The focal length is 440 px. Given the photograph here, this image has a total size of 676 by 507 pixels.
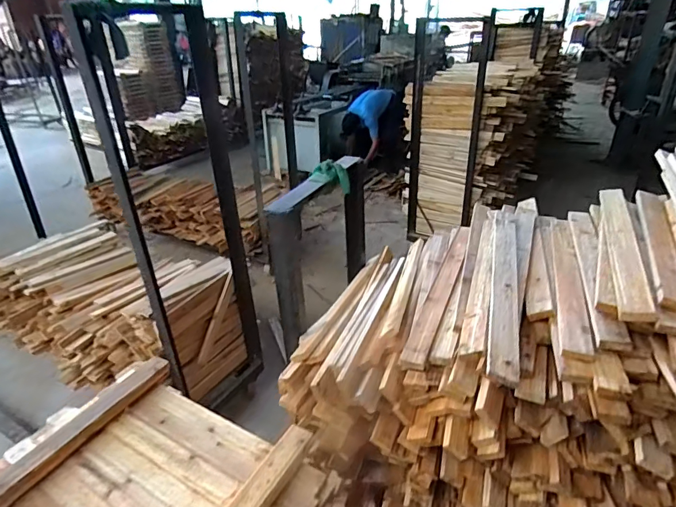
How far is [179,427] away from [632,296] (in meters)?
0.779

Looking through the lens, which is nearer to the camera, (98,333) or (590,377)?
(590,377)

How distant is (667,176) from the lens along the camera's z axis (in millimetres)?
834

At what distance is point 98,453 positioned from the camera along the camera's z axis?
76.2cm

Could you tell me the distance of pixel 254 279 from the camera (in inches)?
82.78

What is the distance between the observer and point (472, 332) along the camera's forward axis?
70.9cm

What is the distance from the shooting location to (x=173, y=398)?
34.51 inches

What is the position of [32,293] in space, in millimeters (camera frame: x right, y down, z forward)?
(-1528, 200, 2178)

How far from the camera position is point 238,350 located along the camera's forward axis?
203.0 centimetres

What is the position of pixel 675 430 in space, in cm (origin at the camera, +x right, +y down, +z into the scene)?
(47.7, 25.0, 61.6)

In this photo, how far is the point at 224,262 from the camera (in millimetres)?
1931

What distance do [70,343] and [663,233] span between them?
82.62 inches

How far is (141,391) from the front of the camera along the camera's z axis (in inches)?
34.10

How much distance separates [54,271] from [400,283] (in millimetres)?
2020

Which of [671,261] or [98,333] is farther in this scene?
[98,333]

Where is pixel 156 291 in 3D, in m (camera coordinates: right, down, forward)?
(-0.660, 0.139, 1.580)

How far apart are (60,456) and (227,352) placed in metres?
1.227

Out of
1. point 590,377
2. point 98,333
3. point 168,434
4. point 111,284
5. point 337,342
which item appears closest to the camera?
point 590,377

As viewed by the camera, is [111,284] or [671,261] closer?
[671,261]

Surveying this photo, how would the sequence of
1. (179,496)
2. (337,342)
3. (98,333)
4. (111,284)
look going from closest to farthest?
(179,496) → (337,342) → (98,333) → (111,284)

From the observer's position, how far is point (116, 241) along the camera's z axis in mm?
2596

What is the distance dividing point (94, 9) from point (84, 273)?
1.448 meters

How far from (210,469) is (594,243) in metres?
0.829
